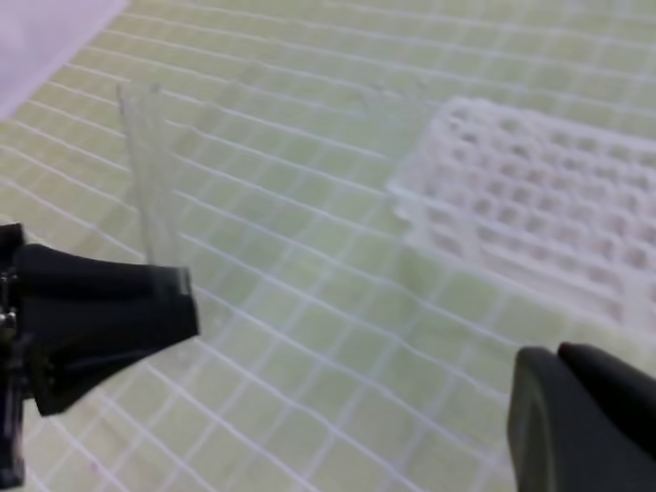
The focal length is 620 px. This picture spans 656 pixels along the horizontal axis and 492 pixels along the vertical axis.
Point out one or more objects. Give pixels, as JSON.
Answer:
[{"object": "thin clear glass test tube", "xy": [149, 174]}]

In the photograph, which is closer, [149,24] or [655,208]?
[655,208]

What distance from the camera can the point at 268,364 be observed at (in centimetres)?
48.3

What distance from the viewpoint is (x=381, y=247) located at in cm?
51.6

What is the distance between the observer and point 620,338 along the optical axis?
40.8cm

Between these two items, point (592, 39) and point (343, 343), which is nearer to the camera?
point (343, 343)

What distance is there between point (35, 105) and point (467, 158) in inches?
25.74

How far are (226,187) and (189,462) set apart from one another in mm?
281

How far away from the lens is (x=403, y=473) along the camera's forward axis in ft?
1.316

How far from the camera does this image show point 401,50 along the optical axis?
2.205 ft

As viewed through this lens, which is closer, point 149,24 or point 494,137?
point 494,137

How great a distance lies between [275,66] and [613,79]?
36.5 centimetres

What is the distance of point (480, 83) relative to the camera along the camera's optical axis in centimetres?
60.0

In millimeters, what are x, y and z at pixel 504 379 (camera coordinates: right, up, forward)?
(125, -78, 417)

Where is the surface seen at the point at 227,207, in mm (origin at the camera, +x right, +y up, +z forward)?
(-89, 54, 609)

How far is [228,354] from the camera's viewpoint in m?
0.501

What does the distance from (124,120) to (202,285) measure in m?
0.314

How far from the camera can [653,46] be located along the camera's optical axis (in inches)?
21.88
